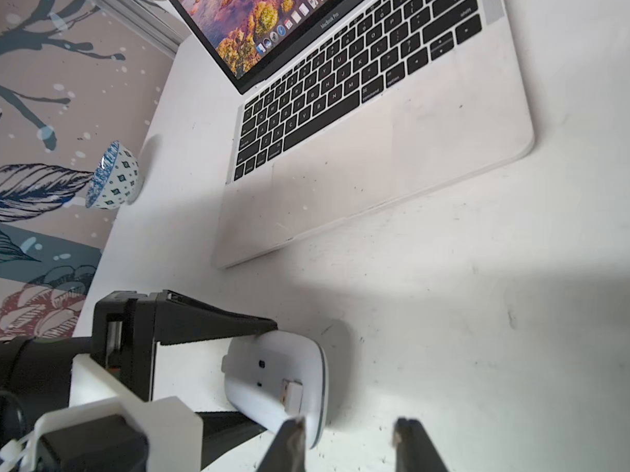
Length of the straight line joining the spot at pixel 492,188 and the spot at pixel 516,417? I need it in centimeters. Leave out the unit.
Answer:
10.7
What's the z-distance of the spot at pixel 397,279 from the camera? I need it in centimeters. Leave out the unit.
Answer:
21.1
Find the distance between the spot at pixel 397,279 and the spot at pixel 526,308. I need it in centimeters. Leave out the unit.
Answer:
7.4
Which sits in front relative to the camera, the spot at pixel 516,417 or the spot at pixel 492,188?
Answer:
spot at pixel 516,417
Assess if the spot at pixel 526,308 is at a larger distance from the camera than the spot at pixel 411,302. (Y/N)
Answer:
N
dist the spot at pixel 597,11 to the spot at pixel 324,330? I need it in centimeters. Leave out the unit.
Answer:
23.6
What's the depth to the spot at pixel 597,11? I need it in centimeters. Leave out the unit.
Answer:
17.3
Please report the distance between the lens and the spot at pixel 324,330. I need it in centimeters. Leave out the unit.
Answer:
24.0
